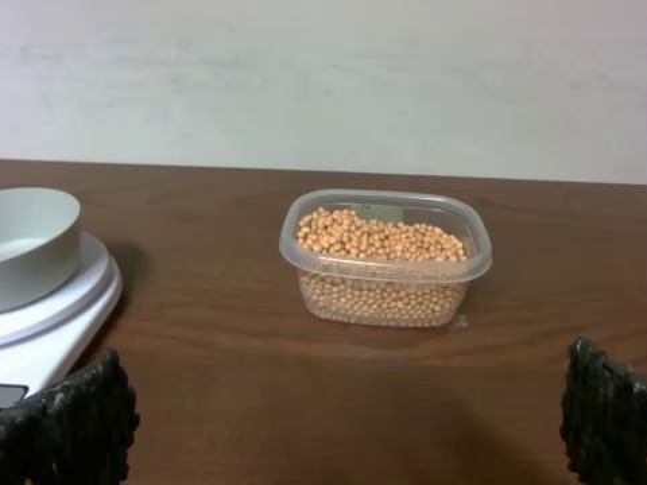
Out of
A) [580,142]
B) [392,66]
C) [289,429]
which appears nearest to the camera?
[289,429]

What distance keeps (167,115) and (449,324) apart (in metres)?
0.455

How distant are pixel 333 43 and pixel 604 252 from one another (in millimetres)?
392

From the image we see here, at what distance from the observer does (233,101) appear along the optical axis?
576 millimetres

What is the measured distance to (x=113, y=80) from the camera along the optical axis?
56.8 cm

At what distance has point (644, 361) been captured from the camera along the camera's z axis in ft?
1.056

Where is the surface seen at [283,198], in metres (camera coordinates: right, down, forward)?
(-0.049, -0.054, 0.545)

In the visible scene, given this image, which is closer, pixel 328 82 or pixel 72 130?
pixel 328 82

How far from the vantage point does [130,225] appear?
492 millimetres

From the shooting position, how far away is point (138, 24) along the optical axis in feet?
1.750

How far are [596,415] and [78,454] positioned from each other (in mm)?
94

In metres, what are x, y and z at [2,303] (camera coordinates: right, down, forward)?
(-0.210, 0.040, 0.291)

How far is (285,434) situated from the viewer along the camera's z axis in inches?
10.66

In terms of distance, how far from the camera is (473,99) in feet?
1.832

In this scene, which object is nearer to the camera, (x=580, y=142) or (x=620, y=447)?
(x=620, y=447)

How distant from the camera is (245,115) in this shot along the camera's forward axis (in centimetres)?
58.4

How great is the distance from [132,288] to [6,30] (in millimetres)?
403
